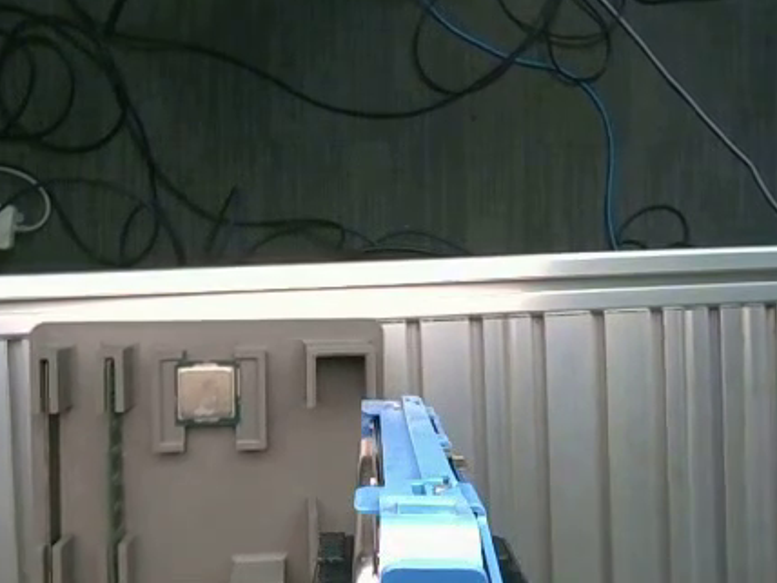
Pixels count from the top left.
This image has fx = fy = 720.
[request] With +z pointing forward from the camera, does the processor chip located at <204, 391> have the greater z coordinate compared with the disk?
A: no B: yes
[reply] B: yes
[request] Excluding the object nearer the right edge of the view, which one remains, the disk or the processor chip located at <204, 391>?
A: the processor chip B: the disk
[reply] A: the processor chip
[request] If you sort the processor chip located at <204, 391> and the disk by negative x ascending, which is at index 0, the processor chip located at <204, 391> or the disk?
A: the disk B: the processor chip
[reply] A: the disk
[request] Which fits the blank to make this false, closer to or farther from: 'the disk is ___ the camera than the processor chip located at <204, 391>'?
A: farther from B: closer to
[reply] A: farther from
